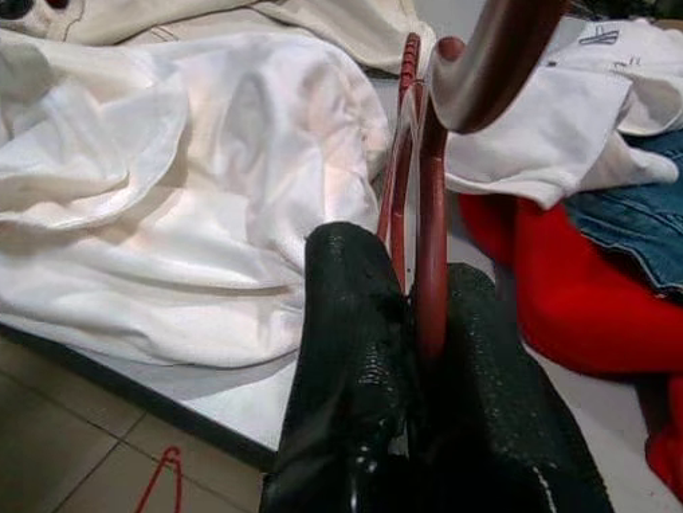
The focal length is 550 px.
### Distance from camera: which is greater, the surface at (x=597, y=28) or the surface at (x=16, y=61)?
surface at (x=597, y=28)

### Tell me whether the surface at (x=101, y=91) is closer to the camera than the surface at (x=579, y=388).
No.

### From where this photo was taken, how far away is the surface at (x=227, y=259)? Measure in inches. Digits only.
9.1

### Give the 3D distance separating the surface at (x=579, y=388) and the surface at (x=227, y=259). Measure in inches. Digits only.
6.1

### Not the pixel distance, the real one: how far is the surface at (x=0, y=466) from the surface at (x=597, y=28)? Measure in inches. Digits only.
42.0

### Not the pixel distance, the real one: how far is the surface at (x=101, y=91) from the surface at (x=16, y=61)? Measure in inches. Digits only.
1.5

